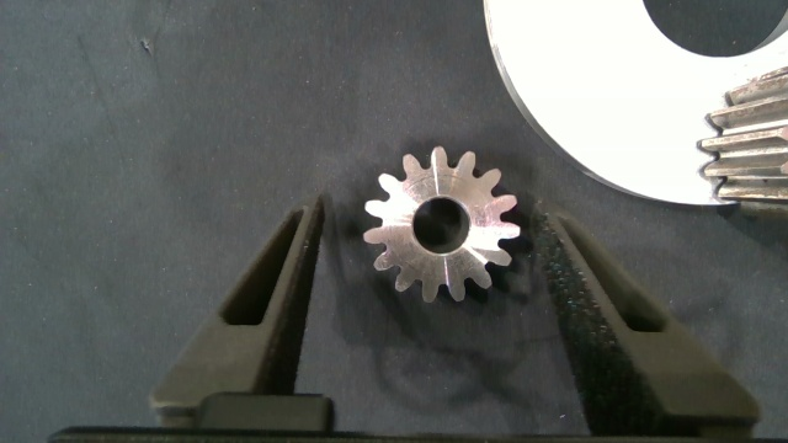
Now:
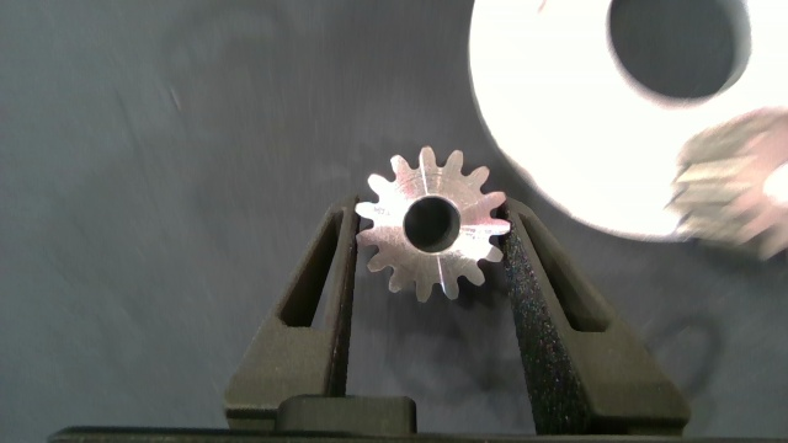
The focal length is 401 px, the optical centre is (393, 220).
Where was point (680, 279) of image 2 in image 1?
[707, 254]
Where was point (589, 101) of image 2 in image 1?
[615, 52]
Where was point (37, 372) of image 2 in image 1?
[0, 352]
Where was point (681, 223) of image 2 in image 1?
[716, 191]
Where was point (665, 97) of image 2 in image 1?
[700, 50]
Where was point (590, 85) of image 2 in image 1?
[617, 34]
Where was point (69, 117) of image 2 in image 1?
[24, 67]
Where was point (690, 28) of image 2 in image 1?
out of view
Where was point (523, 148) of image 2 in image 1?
[540, 105]
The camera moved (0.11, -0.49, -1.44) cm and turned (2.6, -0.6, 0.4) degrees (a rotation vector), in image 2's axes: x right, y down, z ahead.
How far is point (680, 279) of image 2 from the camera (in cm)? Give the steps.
Same point in image 1: (707, 254)
Lens distortion: small
With the camera's turn undone = (707, 254) rotated by (-2.6, 0.6, -0.4) degrees = (716, 271)
Disparity in x = 716 - 680 = 36 px
Pixels from centre = 716 - 393 = 323 px
Depth = (focal length · move right - pixels from centre · move ahead) / disparity = (401 · 0.11 - 323 · (-1.44)) / 36 = (44.11 - (-465.12)) / 36 = 509.23 / 36 = 14.1 cm
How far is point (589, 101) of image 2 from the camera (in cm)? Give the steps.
Same point in image 1: (615, 52)
Lens distortion: small
With the camera's turn undone = (615, 52) rotated by (-2.6, 0.6, -0.4) degrees = (615, 71)
Disparity in y = 71 - 101 = -30 px
Pixels from centre = 71 - 220 = -149 px
Depth = (focal length · move down - pixels from centre · move ahead) / disparity = (401 · (-0.49) - (-149) · (-1.44)) / (-30) = (-196.49 - 214.56) / (-30) = -411.05 / (-30) = 13.7 cm
